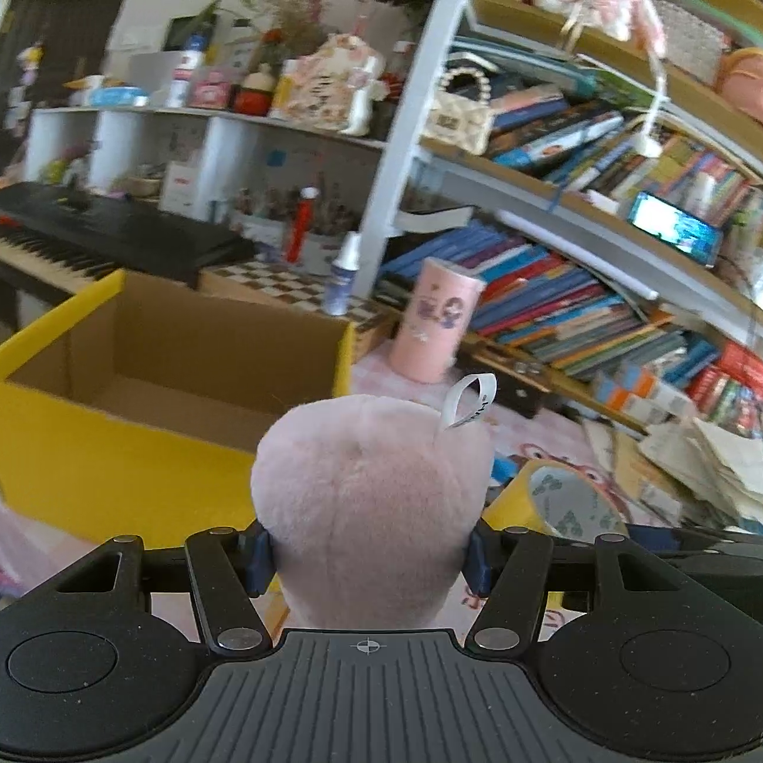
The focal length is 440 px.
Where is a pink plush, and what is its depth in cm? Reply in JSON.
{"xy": [369, 499], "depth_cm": 10.0}
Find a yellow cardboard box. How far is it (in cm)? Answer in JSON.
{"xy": [105, 385], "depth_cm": 38.4}
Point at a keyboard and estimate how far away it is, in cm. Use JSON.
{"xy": [46, 247], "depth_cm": 61.2}
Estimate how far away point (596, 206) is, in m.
0.55
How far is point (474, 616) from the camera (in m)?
0.30
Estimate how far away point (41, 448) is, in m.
0.20
